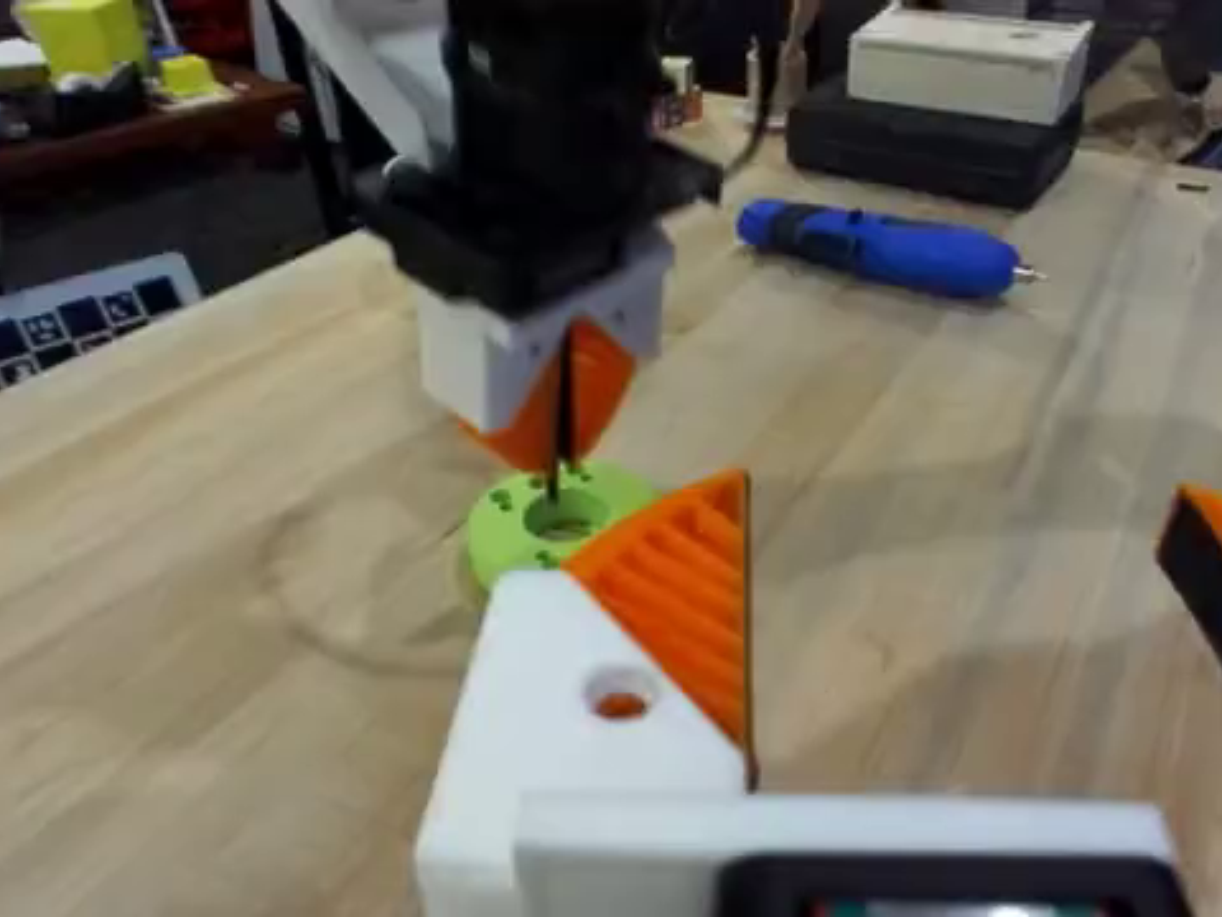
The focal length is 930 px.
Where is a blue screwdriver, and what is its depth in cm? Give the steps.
Pixel: (943, 258)
Endpoints: (737, 225), (1043, 276)
Span in pixels = √((1043 - 737)² + (276 - 225)²) = 310 px
Real span ≈ 22.6 cm
Distance from the camera = focal length · real span / span in pixels = 930 · 22.6 / 310 = 67.8 cm
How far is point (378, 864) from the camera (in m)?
0.304
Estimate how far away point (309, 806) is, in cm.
32.2
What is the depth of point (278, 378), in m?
0.554
